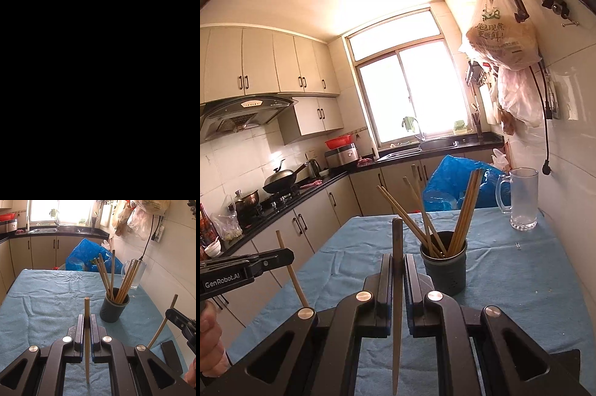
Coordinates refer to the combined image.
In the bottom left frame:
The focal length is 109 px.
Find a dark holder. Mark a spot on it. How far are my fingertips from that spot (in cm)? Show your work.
Where the fingertips would meet: at (87, 317), depth ≈ 13.1 cm
Dark holder: at (114, 311), depth ≈ 33.0 cm
Forward = object depth - fingertip depth = 33.0 - 13.1 = 19.9 cm
Right of the fingertips ≈ 8.5 cm
Down from the fingertips ≈ 3.3 cm
Straight-line distance = √(forward² + right² + down²) = √(19.9² + 8.5² + 3.3²) = 21.9 cm
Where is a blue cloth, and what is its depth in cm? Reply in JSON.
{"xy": [53, 305], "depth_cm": 39.0}
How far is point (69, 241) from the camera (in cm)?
135.0
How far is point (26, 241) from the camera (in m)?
1.22
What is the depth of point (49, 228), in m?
1.57
